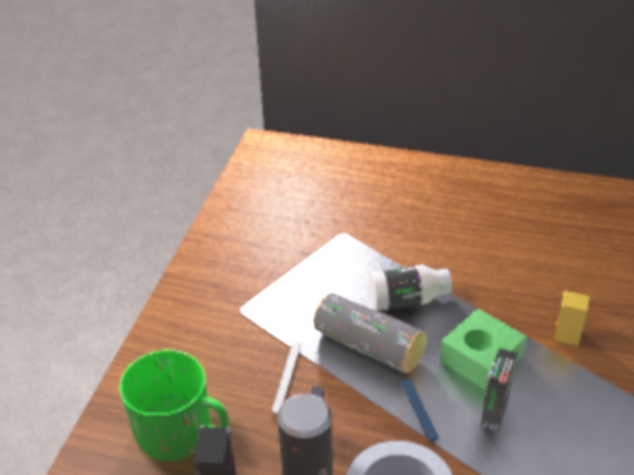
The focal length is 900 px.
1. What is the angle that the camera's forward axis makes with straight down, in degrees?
50
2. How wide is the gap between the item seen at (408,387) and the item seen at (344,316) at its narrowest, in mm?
9
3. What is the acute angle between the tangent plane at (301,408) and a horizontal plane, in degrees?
0
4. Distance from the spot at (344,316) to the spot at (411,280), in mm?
106
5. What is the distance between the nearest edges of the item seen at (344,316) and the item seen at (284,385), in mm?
22
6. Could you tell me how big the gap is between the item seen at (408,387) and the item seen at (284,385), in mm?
130
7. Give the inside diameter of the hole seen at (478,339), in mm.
35
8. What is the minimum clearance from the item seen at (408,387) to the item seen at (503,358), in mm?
52
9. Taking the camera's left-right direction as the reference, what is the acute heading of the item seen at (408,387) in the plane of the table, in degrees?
73
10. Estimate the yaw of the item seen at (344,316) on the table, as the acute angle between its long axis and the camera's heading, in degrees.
55
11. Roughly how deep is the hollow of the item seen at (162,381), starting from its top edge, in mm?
80
